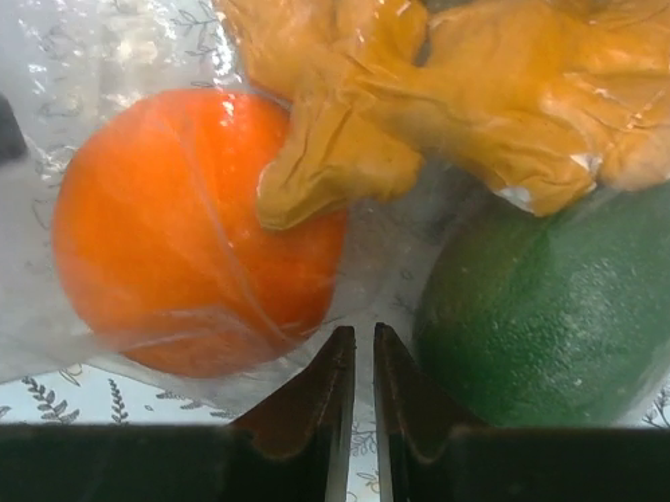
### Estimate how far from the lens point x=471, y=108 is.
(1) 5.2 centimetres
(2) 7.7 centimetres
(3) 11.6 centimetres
3

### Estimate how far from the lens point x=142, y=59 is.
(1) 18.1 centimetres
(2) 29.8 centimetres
1

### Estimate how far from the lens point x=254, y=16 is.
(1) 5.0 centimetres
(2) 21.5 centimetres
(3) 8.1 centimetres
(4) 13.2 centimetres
4

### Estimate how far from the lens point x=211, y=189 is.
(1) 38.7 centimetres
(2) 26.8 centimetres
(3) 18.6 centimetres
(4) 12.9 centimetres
4

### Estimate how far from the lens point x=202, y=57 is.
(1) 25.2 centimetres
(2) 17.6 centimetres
2

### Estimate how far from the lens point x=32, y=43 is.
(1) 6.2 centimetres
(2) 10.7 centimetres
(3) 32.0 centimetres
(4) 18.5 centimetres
4

